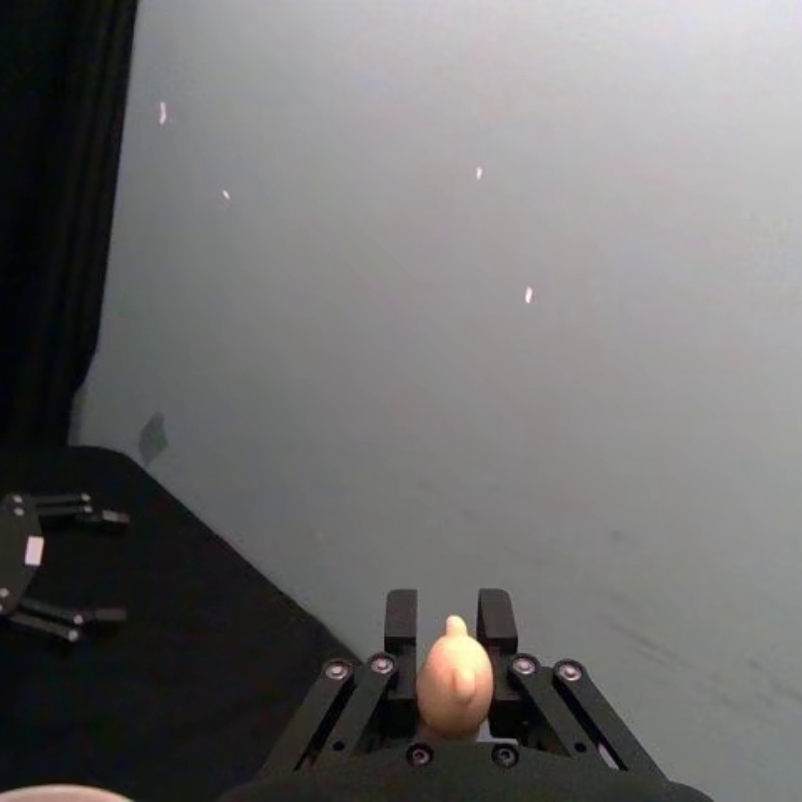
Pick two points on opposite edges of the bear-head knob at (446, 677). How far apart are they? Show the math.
Actual size ~ 1.5 cm
Edges: (418, 677), (493, 677)
Size in the image = 493 - 418 = 75 px
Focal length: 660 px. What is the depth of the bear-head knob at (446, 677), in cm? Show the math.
Depth = focal length * actual size / size in the image = 660 * 1.5 / 75 = 13.2 cm
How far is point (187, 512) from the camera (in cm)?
78.6
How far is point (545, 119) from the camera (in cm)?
50.1
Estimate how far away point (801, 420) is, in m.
0.389
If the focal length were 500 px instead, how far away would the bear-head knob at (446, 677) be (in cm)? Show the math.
Depth = focal length * actual size / size in the image = 500 * 1.5 / 75 = 10.0 cm
